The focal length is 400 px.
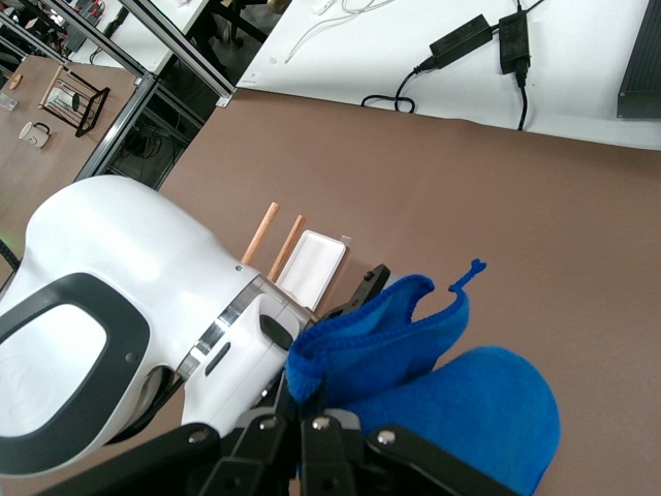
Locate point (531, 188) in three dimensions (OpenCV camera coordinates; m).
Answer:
(0.292, -0.090, 0.586)

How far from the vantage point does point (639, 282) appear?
1.544ft

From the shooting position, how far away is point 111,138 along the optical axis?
1.632 m

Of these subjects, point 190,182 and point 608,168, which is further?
point 190,182

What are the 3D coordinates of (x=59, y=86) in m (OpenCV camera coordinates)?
(-1.249, -0.745, 1.805)

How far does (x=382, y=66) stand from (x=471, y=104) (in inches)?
10.25

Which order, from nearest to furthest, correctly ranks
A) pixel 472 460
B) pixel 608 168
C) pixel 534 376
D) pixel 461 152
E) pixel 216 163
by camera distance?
1. pixel 472 460
2. pixel 534 376
3. pixel 608 168
4. pixel 461 152
5. pixel 216 163

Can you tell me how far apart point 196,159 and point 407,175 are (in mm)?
674

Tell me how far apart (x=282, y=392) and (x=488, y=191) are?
1.847 feet

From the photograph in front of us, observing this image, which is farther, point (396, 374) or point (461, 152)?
point (461, 152)

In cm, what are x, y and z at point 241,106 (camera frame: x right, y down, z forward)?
(-25.8, -39.9, 111.6)

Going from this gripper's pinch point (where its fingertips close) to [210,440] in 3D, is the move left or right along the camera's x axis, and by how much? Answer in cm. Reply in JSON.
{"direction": "left", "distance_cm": 2.3}

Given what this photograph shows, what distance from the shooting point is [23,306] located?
24.9 cm

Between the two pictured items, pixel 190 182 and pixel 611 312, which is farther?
pixel 190 182

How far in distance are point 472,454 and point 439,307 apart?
1.447 feet

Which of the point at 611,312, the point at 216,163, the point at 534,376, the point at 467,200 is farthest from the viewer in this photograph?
the point at 216,163

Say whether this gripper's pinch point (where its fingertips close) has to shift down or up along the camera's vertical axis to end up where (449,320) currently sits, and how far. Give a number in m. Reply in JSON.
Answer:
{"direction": "up", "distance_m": 0.027}

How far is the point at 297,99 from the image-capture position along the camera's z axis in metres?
0.988

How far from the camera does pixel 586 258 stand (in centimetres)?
51.1

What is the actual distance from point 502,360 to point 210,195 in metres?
0.931

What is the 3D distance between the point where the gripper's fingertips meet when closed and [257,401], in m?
0.096

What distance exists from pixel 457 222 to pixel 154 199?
46.4 cm

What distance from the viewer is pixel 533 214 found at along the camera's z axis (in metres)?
0.570

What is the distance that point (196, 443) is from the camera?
4.19 inches

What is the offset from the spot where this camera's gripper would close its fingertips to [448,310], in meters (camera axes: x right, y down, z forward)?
(0.066, -0.031, 0.025)

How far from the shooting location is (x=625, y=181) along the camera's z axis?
20.59 inches

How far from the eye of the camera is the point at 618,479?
0.413 m
